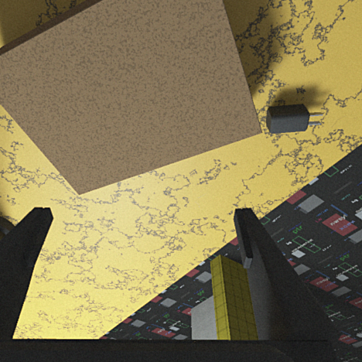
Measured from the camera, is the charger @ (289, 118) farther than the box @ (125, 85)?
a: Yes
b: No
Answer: a
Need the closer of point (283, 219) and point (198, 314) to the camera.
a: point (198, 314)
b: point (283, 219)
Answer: b
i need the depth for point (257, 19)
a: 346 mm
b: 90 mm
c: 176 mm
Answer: a
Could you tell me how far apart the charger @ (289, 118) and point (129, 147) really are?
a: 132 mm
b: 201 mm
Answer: b
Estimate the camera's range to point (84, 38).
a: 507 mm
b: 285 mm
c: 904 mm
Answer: b
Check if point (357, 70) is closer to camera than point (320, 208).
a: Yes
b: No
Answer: a
